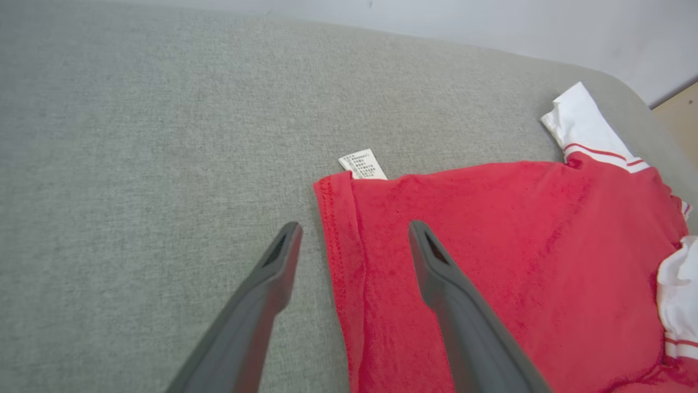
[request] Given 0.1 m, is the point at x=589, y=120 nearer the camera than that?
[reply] no
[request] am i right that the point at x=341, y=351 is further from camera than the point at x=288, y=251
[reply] yes
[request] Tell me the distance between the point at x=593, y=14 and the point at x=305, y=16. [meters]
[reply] ~0.686 m
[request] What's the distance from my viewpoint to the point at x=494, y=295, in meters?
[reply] ~0.166 m
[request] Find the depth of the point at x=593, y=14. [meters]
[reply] ~0.613 m
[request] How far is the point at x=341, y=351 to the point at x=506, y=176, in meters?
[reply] ~0.178 m
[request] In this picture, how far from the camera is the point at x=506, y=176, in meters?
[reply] ~0.214 m
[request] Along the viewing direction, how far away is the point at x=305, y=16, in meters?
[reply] ~0.489 m
